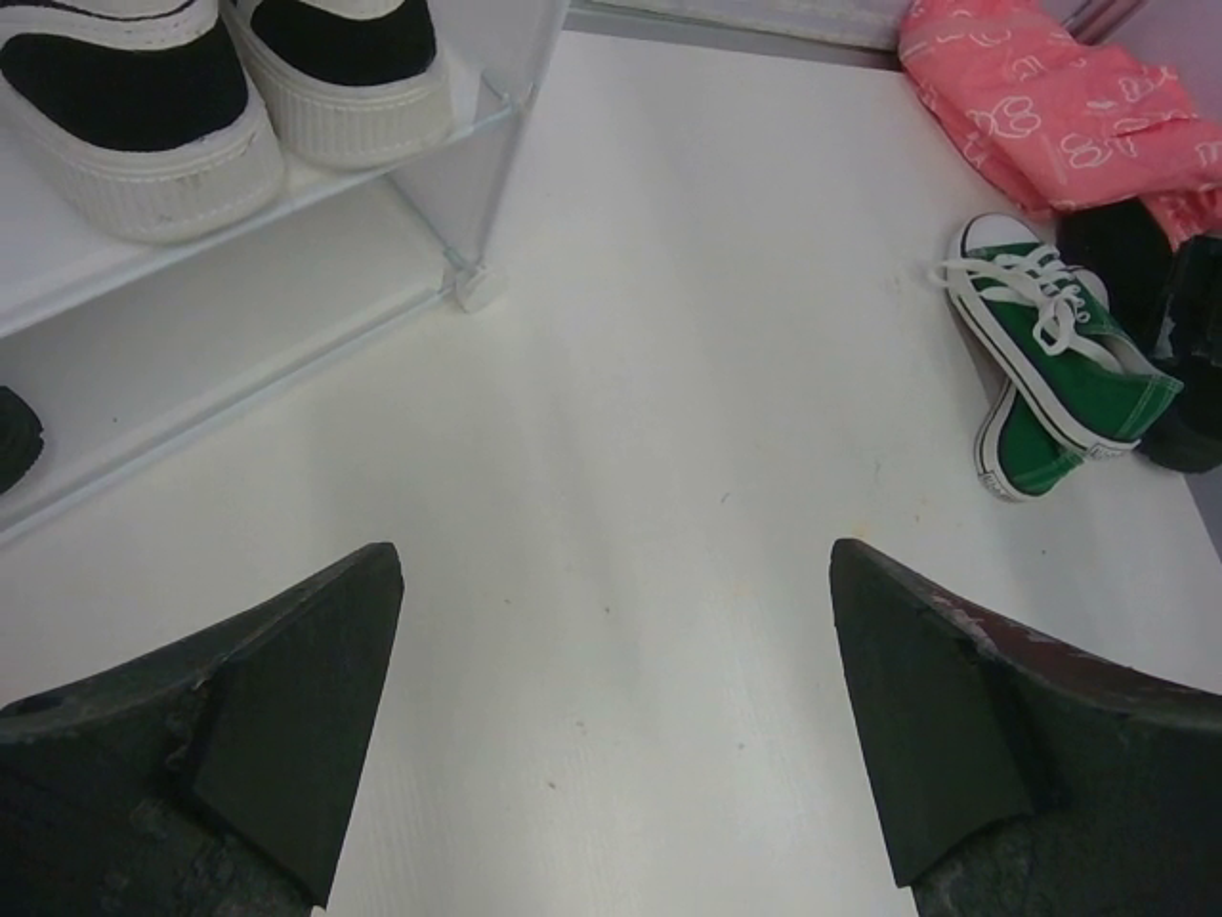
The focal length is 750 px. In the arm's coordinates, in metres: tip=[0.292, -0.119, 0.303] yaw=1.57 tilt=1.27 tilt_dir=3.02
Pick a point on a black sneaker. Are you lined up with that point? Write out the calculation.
Black sneaker: at (128, 100)
Going straight down, the gripper lands at: (429, 674)
Error right in the picture ≈ -0.128 m
Error up in the picture ≈ 0.146 m
Picture right, in the arm's axes = (cos(yaw), sin(yaw)) = (cos(1.57), sin(1.57)) = (0.001, 1.000)
Picture up, in the arm's axes = (-sin(yaw), cos(yaw)) = (-1.000, 0.001)
Move = error right · picture right + error up · picture up = -0.128 · (0.001, 1.000) + 0.146 · (-1.000, 0.001) = (-0.146, -0.128) m
Goal = tip + move = (0.292, -0.119) + (-0.146, -0.128) = (0.146, -0.247) m
Distance to move = √((-0.146)² + (-0.128)²) = 0.194 m
Lined up (within 0.02 m)? 0.194 ≥ 0.02, so no
